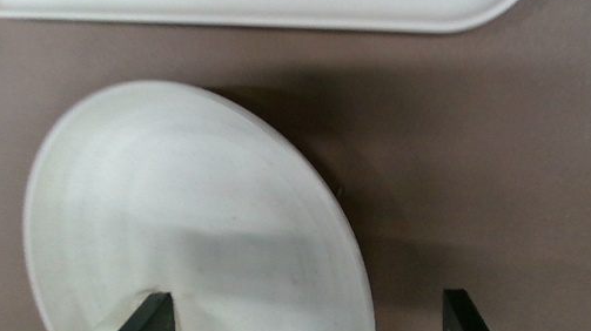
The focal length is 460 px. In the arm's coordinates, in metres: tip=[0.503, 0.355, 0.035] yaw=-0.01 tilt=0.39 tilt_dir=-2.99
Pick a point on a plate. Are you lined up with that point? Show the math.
Plate: pixel (165, 190)
Where the gripper would land: (342, 261)
Gap right in the image ≈ -0.100 m
Gap up in the image ≈ 0.019 m
Image right, in the arm's axes = (cos(yaw), sin(yaw)) = (cos(-0.01), sin(-0.01)) = (1.000, -0.010)
Image up, in the arm's axes = (-sin(yaw), cos(yaw)) = (0.010, 1.000)
Move = gap right × image right + gap up × image up = -0.100 × (1.000, -0.010) + 0.019 × (0.010, 1.000) = (-0.100, 0.020) m
New position = tip + move = (0.503, 0.355) + (-0.100, 0.020) = (0.403, 0.375) m
Distance to move = √((-0.100)² + 0.020²) = 0.102 m
Lined up (within 0.02 m)? 0.102 ≥ 0.02, so no
